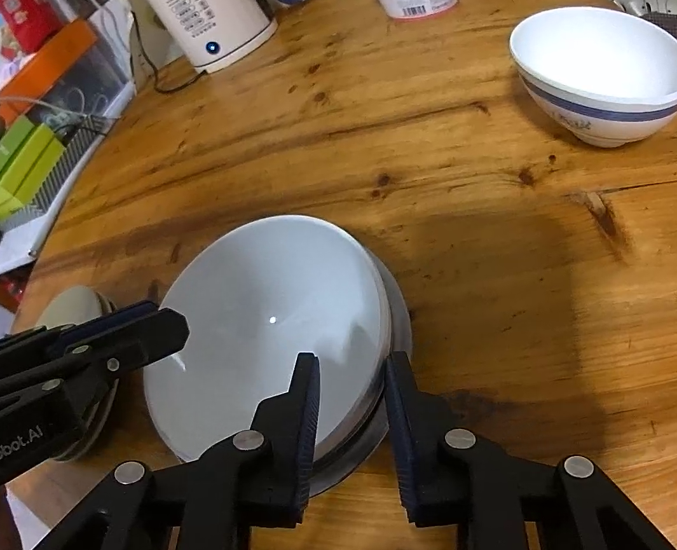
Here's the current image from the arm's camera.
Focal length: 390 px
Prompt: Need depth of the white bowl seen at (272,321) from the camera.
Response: Approximately 18.6 centimeters.

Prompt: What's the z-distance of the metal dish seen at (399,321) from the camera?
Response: Approximately 14.2 centimeters.

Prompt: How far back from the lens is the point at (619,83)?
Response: Approximately 17.8 centimeters.

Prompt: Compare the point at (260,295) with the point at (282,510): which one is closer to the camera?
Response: The point at (282,510).

